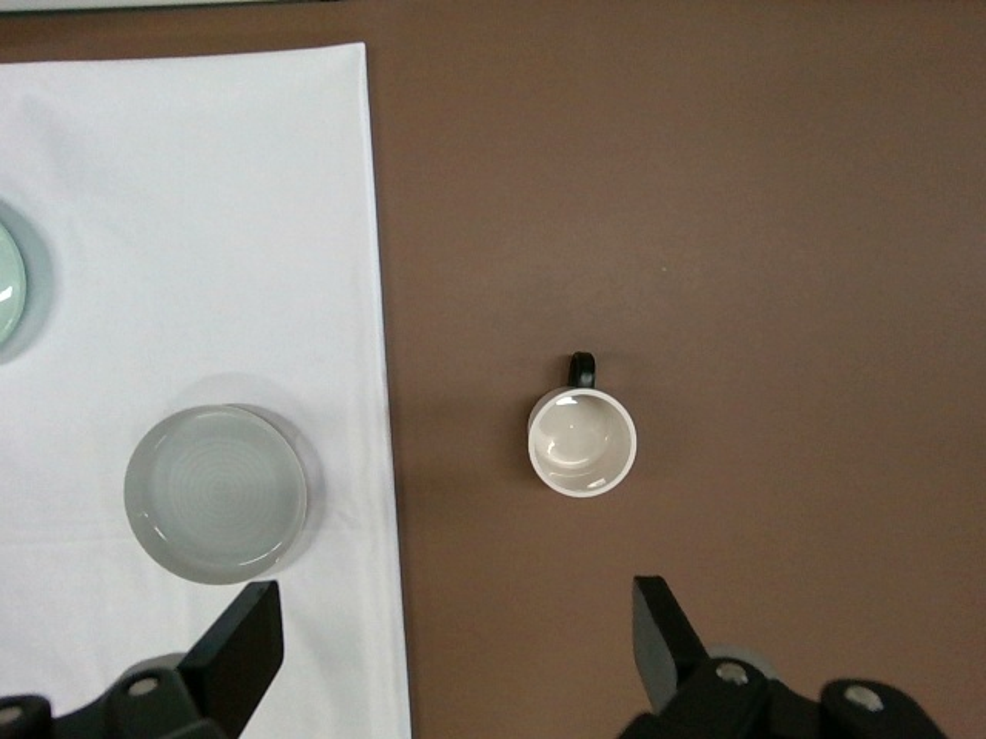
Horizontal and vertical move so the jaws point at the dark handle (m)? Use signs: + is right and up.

+0.096, +0.022

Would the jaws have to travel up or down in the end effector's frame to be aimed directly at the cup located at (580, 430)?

down

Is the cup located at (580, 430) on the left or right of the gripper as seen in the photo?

right

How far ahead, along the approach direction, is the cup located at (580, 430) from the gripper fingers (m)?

0.428

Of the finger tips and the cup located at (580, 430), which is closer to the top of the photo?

the cup located at (580, 430)

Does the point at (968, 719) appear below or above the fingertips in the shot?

below

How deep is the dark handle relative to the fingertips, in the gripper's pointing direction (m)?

0.407

